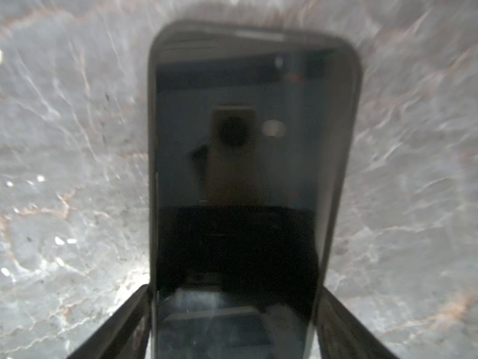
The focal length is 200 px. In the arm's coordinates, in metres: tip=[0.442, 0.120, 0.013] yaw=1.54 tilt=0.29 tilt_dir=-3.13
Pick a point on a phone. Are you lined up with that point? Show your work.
Phone: at (267, 228)
Where the gripper would land: (231, 293)
Error right in the image ≈ 0.015 m
Error up in the image ≈ 0.030 m
Image right, in the arm's axes = (cos(yaw), sin(yaw)) = (cos(1.54), sin(1.54)) = (0.031, 1.000)
Image up, in the arm's axes = (-sin(yaw), cos(yaw)) = (-1.000, 0.031)
Move = error right * image right + error up * image up = 0.015 * (0.031, 1.000) + 0.030 * (-1.000, 0.031) = (-0.030, 0.016) m
New position = tip + move = (0.442, 0.120) + (-0.030, 0.016) = (0.412, 0.136) m
Length of the move = sqrt((-0.030)^2 + 0.016^2) = 0.034 m
Lined up (within 0.02 m)? 0.034 >= 0.02, so no
